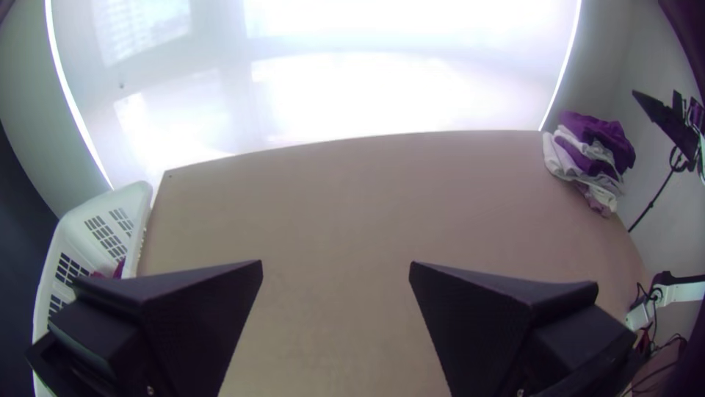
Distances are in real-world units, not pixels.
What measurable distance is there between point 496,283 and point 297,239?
33.5 centimetres

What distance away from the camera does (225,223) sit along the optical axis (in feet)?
1.290

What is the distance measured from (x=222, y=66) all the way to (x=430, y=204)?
2.017 ft

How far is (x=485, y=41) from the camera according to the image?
0.608 m

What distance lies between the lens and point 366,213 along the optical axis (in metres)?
0.411

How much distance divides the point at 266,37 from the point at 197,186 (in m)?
0.416

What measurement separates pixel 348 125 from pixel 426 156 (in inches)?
13.61

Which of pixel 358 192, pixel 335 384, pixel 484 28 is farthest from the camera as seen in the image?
pixel 484 28

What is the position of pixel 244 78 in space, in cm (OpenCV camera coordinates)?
(-24.9, -34.3, 60.4)

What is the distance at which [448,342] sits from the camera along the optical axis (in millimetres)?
74

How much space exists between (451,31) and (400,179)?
545 millimetres

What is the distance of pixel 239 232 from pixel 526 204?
1.853ft

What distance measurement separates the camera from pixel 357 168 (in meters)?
0.486

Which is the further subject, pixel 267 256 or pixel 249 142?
pixel 249 142

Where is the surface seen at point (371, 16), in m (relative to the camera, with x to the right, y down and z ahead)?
(0.098, -0.502, 0.542)

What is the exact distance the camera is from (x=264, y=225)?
39.4 centimetres

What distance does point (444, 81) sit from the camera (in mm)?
717

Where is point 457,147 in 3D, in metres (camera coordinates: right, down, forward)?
(0.295, -0.134, 0.548)

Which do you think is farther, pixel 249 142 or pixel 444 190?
pixel 249 142

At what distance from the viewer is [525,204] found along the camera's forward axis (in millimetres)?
430

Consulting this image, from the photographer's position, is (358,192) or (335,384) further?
(358,192)

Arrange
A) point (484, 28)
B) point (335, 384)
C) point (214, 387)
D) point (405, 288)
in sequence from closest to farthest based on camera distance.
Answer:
point (214, 387)
point (335, 384)
point (405, 288)
point (484, 28)

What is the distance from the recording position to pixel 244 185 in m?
0.453
